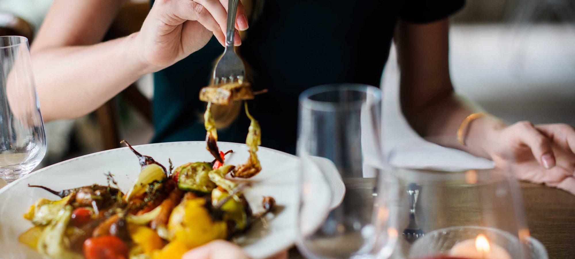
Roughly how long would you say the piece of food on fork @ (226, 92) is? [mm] 44
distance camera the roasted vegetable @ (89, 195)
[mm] 592
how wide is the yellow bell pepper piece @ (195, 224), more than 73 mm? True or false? false
